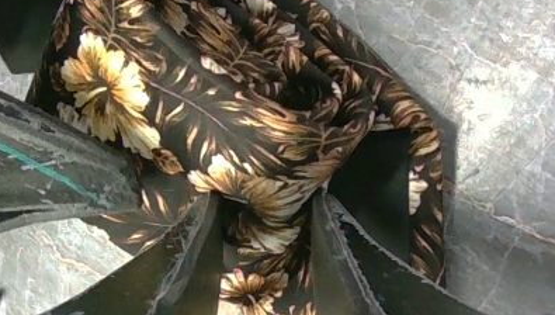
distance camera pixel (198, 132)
135 millimeters
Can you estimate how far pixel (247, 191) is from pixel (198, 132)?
17 millimeters
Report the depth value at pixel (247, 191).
136 millimeters
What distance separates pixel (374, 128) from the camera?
147 millimeters
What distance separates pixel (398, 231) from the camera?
148 millimeters
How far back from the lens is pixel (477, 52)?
140 millimeters
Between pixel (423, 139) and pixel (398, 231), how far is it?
23 millimeters
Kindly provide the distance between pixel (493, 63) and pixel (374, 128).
31 millimeters
